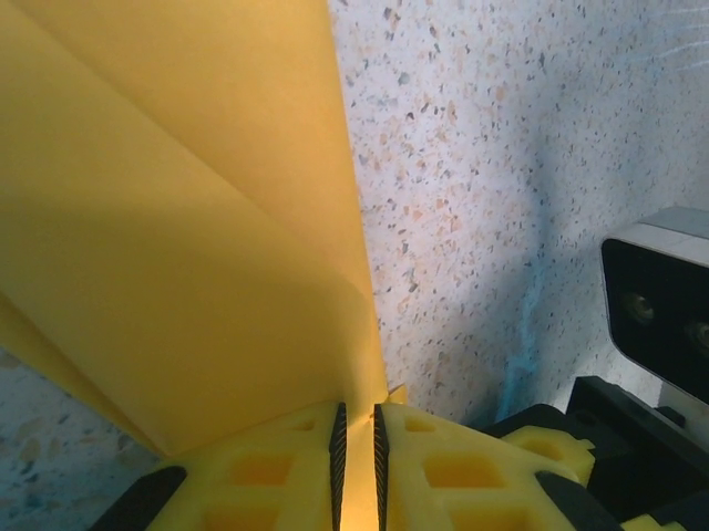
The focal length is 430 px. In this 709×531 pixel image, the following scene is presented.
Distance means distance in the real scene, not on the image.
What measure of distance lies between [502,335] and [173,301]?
0.120 m

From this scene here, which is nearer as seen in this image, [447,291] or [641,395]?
[447,291]

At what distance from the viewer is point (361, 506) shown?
0.349ft

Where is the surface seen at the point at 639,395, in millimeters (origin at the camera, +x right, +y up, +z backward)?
(226, -103, -337)

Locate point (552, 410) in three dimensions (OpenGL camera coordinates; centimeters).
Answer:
(6.4, -4.7, -13.9)

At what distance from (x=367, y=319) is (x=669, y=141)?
0.873ft

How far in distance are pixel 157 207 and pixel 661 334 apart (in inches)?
5.30

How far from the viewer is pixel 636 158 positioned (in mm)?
223

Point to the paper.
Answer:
(199, 254)

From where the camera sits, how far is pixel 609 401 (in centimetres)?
13.8

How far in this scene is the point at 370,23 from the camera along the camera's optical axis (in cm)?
8.7

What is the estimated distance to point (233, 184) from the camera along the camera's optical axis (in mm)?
70

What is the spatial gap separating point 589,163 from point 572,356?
0.305 feet

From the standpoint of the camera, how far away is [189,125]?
0.209 ft

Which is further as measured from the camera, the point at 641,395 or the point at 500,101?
the point at 641,395

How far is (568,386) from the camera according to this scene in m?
0.214

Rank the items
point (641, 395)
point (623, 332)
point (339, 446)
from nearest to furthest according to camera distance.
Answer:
point (339, 446), point (623, 332), point (641, 395)

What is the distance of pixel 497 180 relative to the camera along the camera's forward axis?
0.433 ft
